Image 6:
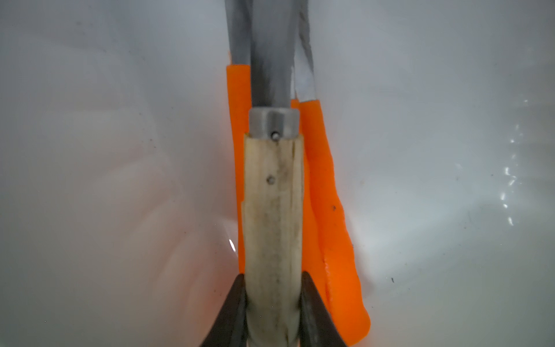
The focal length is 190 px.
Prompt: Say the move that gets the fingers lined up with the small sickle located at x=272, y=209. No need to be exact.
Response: That's 0 cm to the left and 5 cm up.

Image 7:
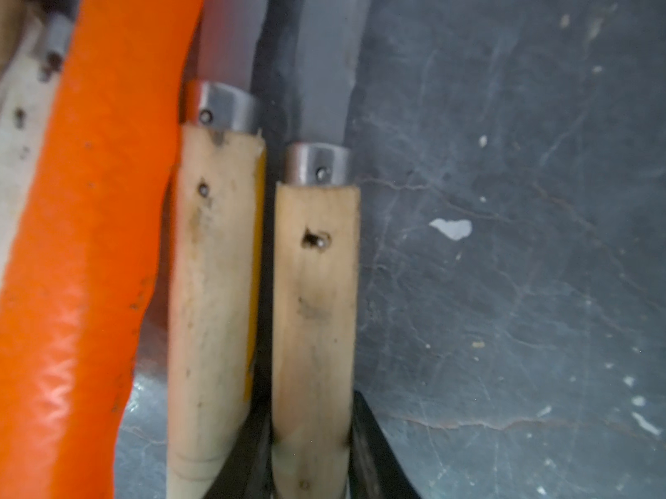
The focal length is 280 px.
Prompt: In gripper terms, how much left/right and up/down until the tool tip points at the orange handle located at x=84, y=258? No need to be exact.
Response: Needs 4 cm to the left and 6 cm up to point at the orange handle located at x=84, y=258.

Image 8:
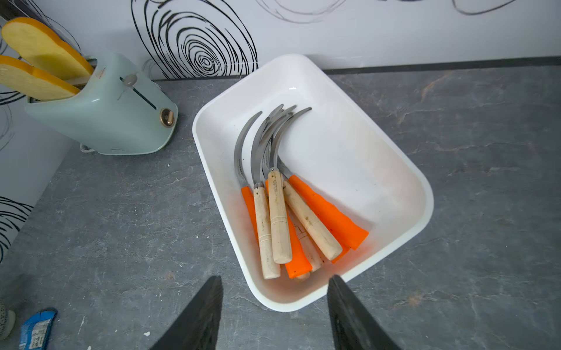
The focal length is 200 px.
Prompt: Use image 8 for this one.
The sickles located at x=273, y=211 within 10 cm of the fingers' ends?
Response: No

